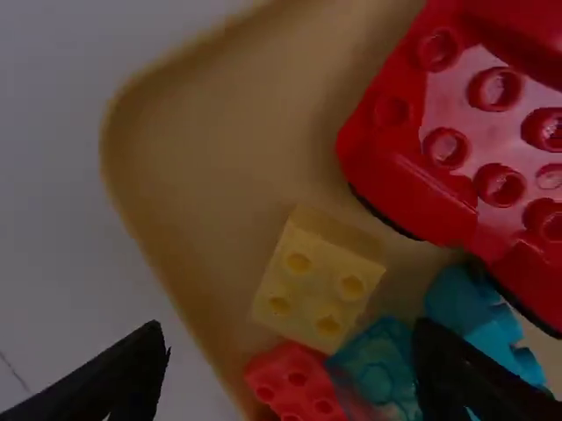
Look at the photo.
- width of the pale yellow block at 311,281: 0.034 metres.
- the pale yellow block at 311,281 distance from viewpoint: 0.110 metres.
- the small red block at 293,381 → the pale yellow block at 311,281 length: 0.050 metres.
